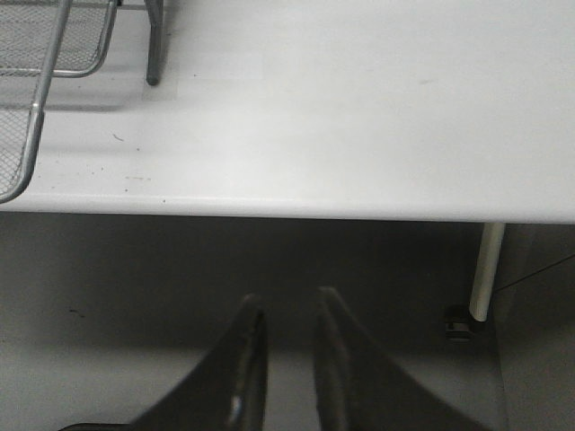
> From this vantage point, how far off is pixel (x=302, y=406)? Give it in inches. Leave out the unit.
38.6
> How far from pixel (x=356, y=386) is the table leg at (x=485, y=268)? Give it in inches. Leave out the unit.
33.6
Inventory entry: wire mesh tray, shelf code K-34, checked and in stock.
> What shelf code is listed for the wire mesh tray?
The shelf code listed is K-34.
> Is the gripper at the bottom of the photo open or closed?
Open
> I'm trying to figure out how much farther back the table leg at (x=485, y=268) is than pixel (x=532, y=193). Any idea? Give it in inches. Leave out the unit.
18.9
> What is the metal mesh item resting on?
A white tabletop
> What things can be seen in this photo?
A white table with a leg, part of a metal mesh rack or tray, and the dark, blurry jaws of a gripper.
